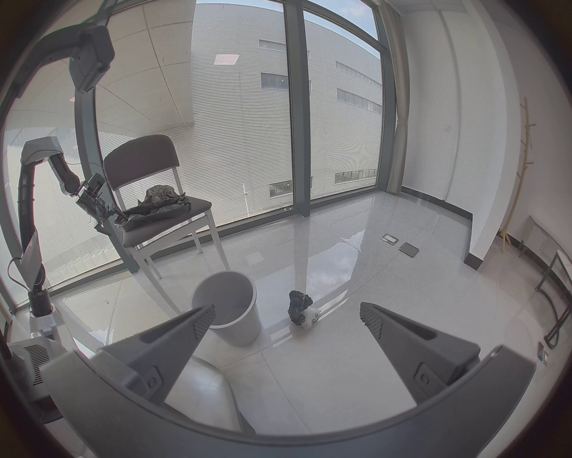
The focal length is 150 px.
* **camera depth of the surface at <385, 341>:** 0.06 m
* **camera depth of the surface at <411, 144>:** 1.59 m
* **camera depth of the surface at <417, 220>:** 1.23 m
* **camera depth of the surface at <277, 98>:** 0.98 m
* **camera depth of the surface at <303, 266>:** 0.88 m
